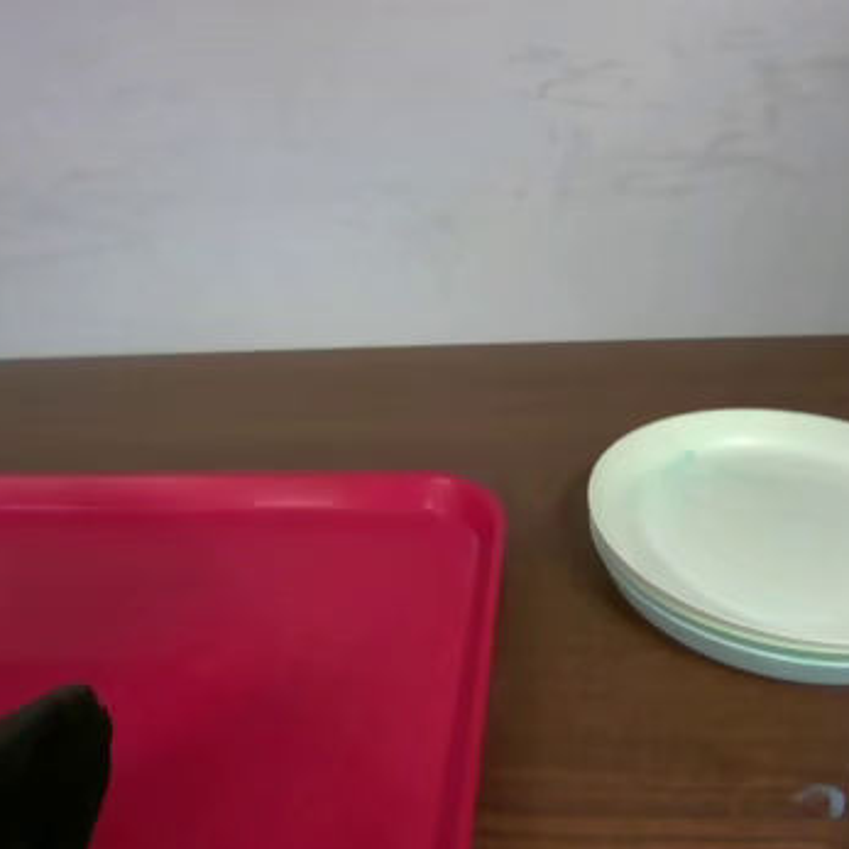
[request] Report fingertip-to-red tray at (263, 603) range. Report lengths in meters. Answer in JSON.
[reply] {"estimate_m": 0.298}
